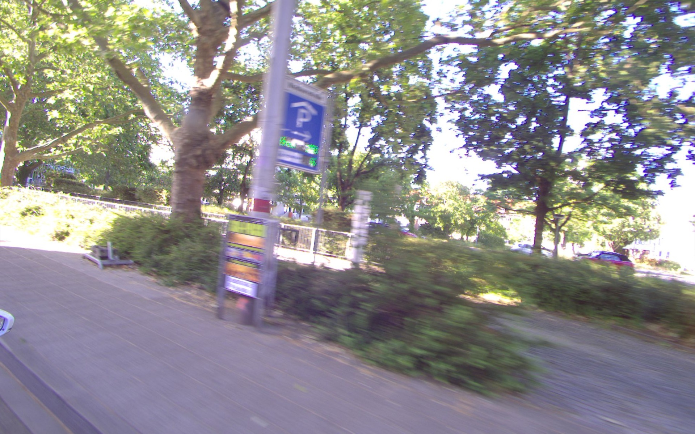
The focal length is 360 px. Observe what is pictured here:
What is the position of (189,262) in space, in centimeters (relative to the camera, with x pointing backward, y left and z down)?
(-609, 272, 58)

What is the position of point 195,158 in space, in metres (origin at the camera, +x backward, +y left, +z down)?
(-7.32, 3.14, -1.35)

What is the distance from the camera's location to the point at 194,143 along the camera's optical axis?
7334 millimetres

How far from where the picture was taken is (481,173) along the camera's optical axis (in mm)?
14357

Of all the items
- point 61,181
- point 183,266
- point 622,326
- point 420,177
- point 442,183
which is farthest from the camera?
point 442,183

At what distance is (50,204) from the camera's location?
35.5 ft

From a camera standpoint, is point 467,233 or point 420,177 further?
point 467,233

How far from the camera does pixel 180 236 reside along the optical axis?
6.76 meters

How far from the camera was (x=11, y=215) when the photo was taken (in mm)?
10415

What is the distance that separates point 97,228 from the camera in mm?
7841

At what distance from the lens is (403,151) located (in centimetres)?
1083

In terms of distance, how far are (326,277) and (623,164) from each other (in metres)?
9.34

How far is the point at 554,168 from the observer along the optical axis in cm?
1290

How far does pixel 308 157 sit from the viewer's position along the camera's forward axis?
6.82 metres

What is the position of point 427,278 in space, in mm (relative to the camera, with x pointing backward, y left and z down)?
(-3904, -857, 542)

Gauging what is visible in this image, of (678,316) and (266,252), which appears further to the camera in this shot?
(678,316)

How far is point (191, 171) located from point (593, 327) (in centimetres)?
866

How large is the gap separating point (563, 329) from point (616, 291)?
1965mm

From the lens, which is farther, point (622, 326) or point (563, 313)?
point (563, 313)

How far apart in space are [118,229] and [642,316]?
422 inches

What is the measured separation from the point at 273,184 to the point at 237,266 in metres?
1.03

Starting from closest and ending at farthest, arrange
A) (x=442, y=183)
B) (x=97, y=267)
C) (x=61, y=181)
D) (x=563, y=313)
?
(x=97, y=267), (x=563, y=313), (x=61, y=181), (x=442, y=183)

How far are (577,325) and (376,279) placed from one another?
5.20m
